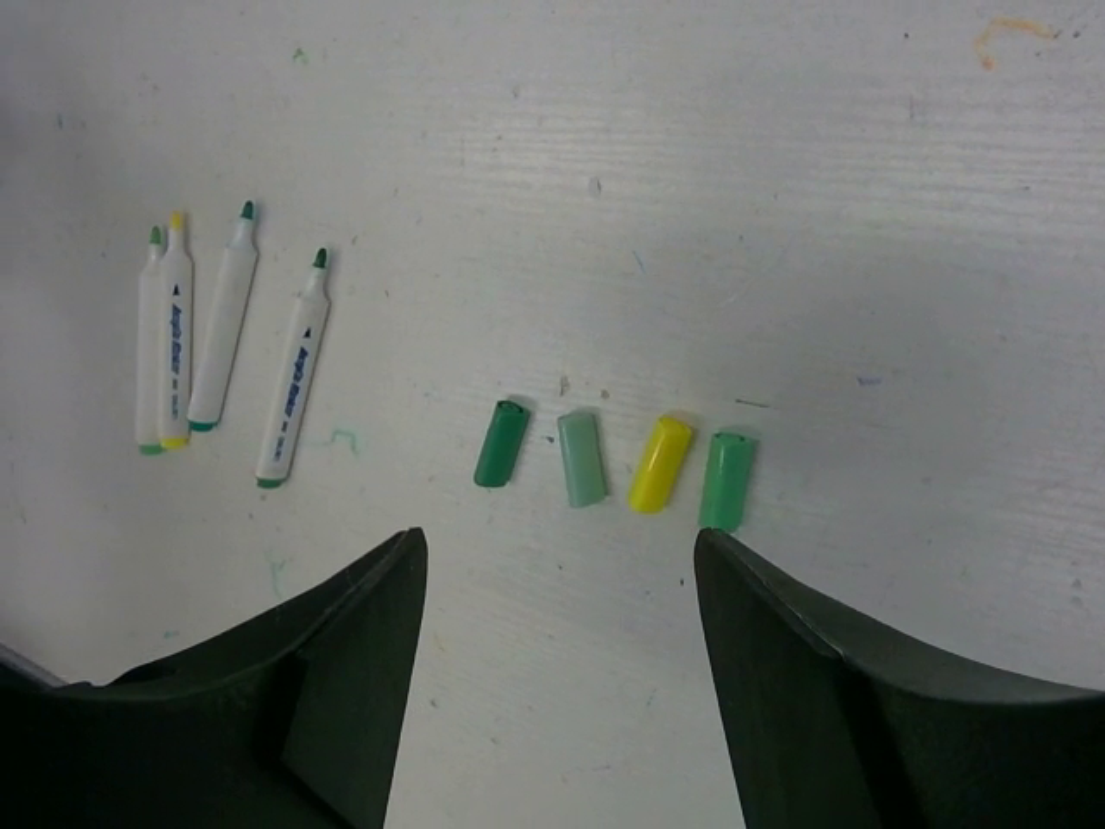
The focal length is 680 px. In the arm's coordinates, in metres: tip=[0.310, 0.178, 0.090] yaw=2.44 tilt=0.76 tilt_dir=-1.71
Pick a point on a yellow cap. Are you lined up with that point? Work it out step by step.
Yellow cap: pixel (665, 449)
Spot straight below the gripper: (666, 431)
Gap right in the image: about 0.001 m
Gap up in the image: about -0.006 m
Image right, in the arm's axes = (cos(yaw), sin(yaw)) = (cos(2.44), sin(2.44)) = (-0.764, 0.645)
Image up, in the arm's axes = (-sin(yaw), cos(yaw)) = (-0.645, -0.764)
Move = gap right * image right + gap up * image up = 0.001 * (-0.764, 0.645) + (-0.006) * (-0.645, -0.764) = (0.003, 0.005) m
Goal = tip + move = (0.310, 0.178) + (0.003, 0.005) = (0.313, 0.183) m
Distance to move = sqrt(0.003^2 + 0.005^2) = 0.006 m
Lined up (within 0.02 m)? 0.006 < 0.02, so yes
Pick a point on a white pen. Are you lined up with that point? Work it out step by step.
White pen: pixel (313, 306)
Spot straight below the gripper: (666, 431)
Gap right in the image: about -0.146 m
Gap up in the image: about 0.033 m
Image right, in the arm's axes = (cos(yaw), sin(yaw)) = (cos(2.44), sin(2.44)) = (-0.764, 0.645)
Image up, in the arm's axes = (-sin(yaw), cos(yaw)) = (-0.645, -0.764)
Move = gap right * image right + gap up * image up = -0.146 * (-0.764, 0.645) + 0.033 * (-0.645, -0.764) = (0.090, -0.119) m
Goal = tip + move = (0.310, 0.178) + (0.090, -0.119) = (0.400, 0.059) m
Distance to move = sqrt(0.090^2 + (-0.119)^2) = 0.149 m
Lined up (within 0.02 m)? 0.149 >= 0.02, so no
